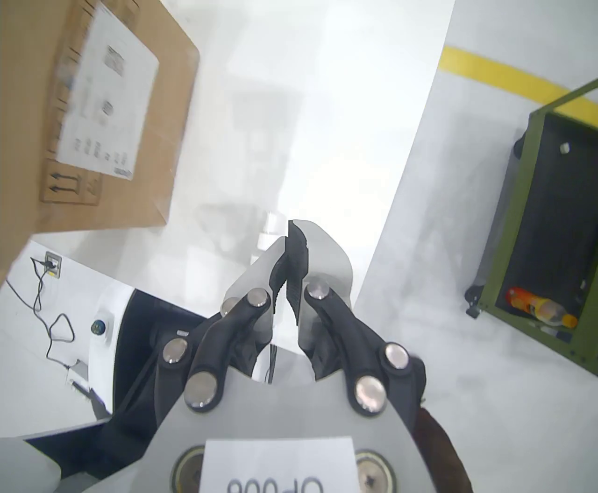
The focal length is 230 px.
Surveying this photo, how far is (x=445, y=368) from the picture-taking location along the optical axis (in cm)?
83.8

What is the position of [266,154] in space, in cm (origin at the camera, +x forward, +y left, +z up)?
(27.8, 3.0, 10.5)

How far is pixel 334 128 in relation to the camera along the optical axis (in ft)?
0.858

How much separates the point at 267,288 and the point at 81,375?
1.557 m

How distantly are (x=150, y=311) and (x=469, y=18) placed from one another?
155.1 centimetres

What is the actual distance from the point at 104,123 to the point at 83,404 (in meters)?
1.708

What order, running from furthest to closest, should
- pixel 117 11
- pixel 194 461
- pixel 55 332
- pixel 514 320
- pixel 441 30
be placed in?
pixel 55 332 → pixel 514 320 → pixel 441 30 → pixel 117 11 → pixel 194 461

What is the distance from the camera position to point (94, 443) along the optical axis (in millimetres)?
515

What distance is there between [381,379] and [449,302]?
977 mm

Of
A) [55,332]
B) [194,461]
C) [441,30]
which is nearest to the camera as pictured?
[194,461]

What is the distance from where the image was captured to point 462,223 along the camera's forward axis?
79.4cm

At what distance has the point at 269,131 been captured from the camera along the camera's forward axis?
0.901 ft

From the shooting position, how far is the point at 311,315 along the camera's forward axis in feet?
0.278

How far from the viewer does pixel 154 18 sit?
202 millimetres

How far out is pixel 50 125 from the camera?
151mm

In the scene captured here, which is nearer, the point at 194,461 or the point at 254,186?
the point at 194,461

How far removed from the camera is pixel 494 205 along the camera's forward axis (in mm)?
771

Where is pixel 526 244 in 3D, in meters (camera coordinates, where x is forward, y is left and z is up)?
(0.642, -0.739, -0.017)

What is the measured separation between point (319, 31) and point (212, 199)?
24.4cm

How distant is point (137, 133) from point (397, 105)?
11.28 inches

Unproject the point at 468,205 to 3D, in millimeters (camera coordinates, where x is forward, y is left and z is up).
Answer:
(785, -656, 124)

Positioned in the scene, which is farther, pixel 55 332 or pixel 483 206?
pixel 55 332
